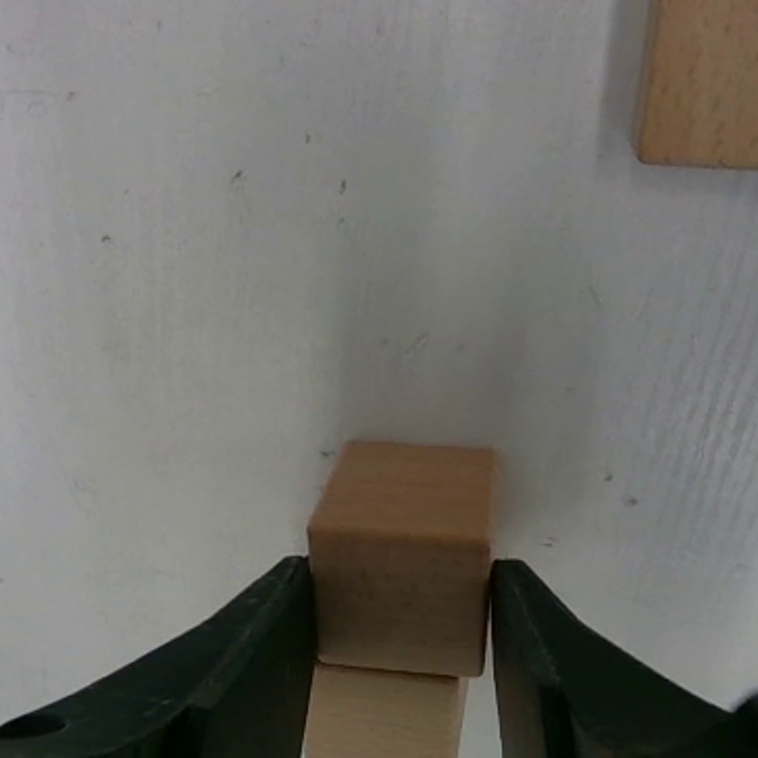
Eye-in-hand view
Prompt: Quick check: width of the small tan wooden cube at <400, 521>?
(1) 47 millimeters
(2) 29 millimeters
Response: 2

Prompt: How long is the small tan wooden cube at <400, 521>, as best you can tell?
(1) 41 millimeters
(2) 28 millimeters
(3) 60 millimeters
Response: 1

